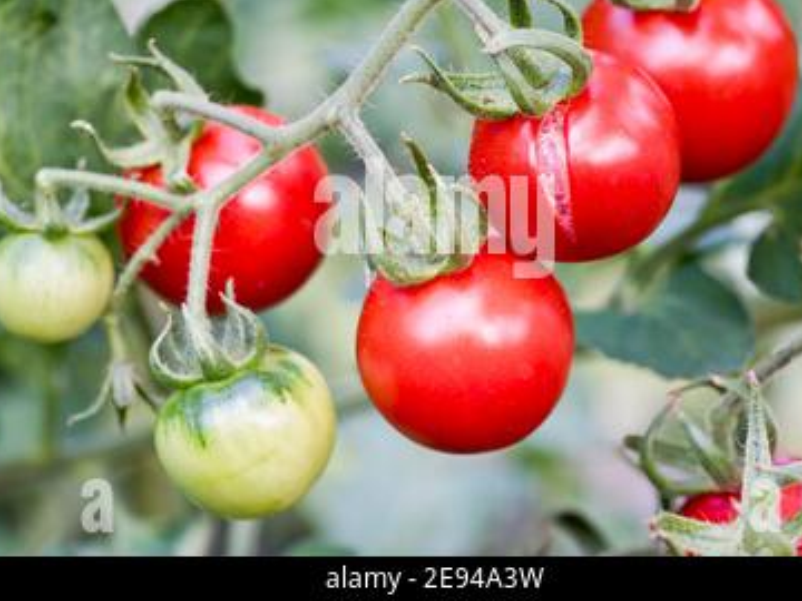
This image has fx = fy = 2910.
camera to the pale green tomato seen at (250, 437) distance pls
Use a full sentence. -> The distance between the lens and the pale green tomato seen at (250, 437) is 418 millimeters.
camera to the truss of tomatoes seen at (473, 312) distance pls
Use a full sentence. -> The distance between the lens and the truss of tomatoes seen at (473, 312) is 421 millimeters.
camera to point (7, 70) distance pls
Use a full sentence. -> The distance between the lens and point (7, 70) is 484 millimeters.
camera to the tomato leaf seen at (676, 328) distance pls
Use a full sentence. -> The distance between the lens and the tomato leaf seen at (676, 328) is 506 millimeters.
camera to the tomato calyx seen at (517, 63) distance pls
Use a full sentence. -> The distance between the lens and the tomato calyx seen at (517, 63) is 414 millimeters.
